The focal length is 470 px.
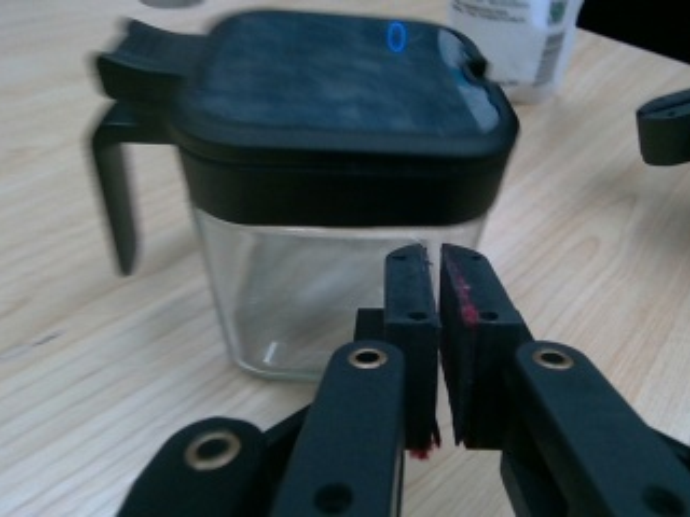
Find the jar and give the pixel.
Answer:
[339, 216]

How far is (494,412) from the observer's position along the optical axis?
0.081 m

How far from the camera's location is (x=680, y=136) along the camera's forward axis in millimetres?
263

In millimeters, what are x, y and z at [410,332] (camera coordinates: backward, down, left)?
(-81, 13, -12)

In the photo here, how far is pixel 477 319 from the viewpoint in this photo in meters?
0.079

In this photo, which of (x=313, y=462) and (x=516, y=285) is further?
(x=516, y=285)

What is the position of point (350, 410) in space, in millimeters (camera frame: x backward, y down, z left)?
(-63, 20, -1)

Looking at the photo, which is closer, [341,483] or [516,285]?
[341,483]

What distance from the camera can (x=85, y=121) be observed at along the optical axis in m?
0.342

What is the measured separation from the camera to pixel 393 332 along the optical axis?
0.081 metres

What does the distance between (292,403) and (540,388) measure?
151 mm

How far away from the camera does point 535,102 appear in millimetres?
407

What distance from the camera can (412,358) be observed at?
81mm

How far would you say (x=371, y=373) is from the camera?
0.230 feet

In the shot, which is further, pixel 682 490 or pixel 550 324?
pixel 550 324

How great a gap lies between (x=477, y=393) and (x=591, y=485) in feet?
0.106

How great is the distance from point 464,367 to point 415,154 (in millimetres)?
71

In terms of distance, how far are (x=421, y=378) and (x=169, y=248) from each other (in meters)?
0.208
